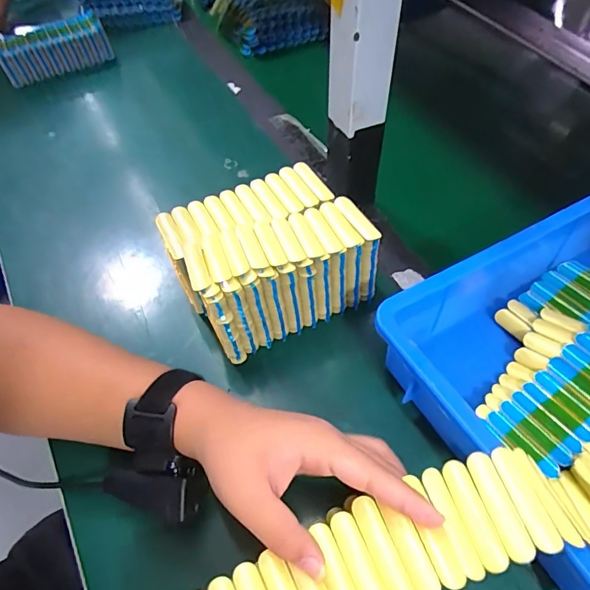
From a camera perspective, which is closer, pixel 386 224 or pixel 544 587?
pixel 544 587

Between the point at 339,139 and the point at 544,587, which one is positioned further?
the point at 339,139

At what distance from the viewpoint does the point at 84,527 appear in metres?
0.330

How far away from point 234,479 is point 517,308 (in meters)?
0.296

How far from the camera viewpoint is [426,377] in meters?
0.306

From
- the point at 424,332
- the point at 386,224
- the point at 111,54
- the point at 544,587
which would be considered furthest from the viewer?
the point at 111,54

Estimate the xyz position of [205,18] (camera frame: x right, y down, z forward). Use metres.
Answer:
(-0.148, -0.459, 0.822)

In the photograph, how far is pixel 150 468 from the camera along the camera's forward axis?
31.4cm

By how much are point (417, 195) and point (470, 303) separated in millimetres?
876

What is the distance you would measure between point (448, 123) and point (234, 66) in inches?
21.99

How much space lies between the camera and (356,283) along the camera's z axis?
415 millimetres

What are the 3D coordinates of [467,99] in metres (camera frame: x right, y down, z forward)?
(0.391, -0.427, 1.046)

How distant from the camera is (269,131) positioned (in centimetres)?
64.1

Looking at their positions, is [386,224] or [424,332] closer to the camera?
[424,332]

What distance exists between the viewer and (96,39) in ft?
2.327

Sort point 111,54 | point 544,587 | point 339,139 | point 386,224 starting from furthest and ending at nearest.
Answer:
point 111,54 → point 386,224 → point 339,139 → point 544,587

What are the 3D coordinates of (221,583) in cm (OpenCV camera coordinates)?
(-4.2, 17.0, 24.9)

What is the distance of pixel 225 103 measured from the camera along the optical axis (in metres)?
0.710

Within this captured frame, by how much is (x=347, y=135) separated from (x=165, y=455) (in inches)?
12.79

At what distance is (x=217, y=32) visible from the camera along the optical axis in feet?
2.601

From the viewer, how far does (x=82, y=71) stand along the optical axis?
0.728 m

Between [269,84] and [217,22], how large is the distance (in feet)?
0.445

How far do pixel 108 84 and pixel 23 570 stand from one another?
677mm
